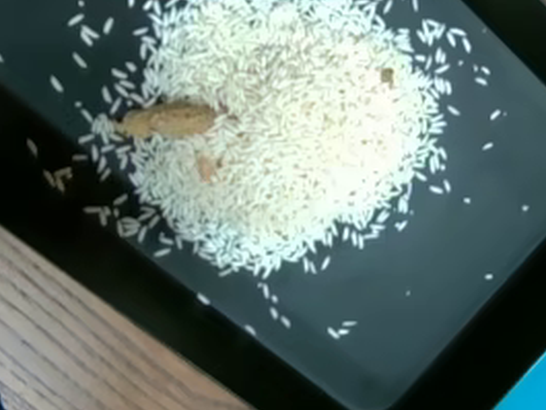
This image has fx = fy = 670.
Point <495, 367> and point <174, 106>: distance? (Unit: millimetres)
Answer:
171
How far apart, point to point, are point <427, 332> and point <192, 408>? (Unit: millimetres)
Answer:
110
distance from camera to point <192, 408>? (Unit: millimetres)
Answer:
303
What is the distance between the camera and point <145, 281>? (Unit: millimetres)
Answer:
278
